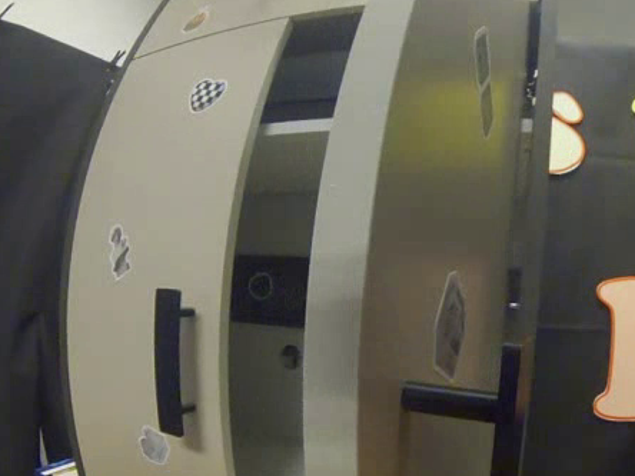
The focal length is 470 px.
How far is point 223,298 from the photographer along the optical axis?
0.181 metres

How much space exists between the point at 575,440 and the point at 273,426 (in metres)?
0.256

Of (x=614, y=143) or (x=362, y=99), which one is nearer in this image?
(x=362, y=99)

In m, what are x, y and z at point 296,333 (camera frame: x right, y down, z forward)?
(-0.016, 0.075, 0.319)

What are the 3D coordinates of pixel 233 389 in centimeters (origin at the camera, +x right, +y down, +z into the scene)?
(-7.1, 12.5, 33.5)

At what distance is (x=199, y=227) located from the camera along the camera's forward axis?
192mm

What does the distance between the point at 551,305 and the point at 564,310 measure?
0.50 inches

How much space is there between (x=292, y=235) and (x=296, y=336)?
0.266 feet

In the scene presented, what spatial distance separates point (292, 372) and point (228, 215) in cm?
17.3

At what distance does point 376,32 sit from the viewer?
0.104 metres

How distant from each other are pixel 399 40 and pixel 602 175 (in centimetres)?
34.7

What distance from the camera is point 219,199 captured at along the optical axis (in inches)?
7.52

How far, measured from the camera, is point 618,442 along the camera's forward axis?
0.948 feet

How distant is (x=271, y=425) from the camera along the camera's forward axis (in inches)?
12.34

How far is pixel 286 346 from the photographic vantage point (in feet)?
1.050

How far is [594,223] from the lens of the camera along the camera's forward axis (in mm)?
346

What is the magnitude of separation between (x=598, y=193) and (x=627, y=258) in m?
0.073

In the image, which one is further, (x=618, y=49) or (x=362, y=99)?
(x=618, y=49)

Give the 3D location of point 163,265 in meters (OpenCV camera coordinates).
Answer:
(-0.070, 0.010, 0.198)

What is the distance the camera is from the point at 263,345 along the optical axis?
1.078ft
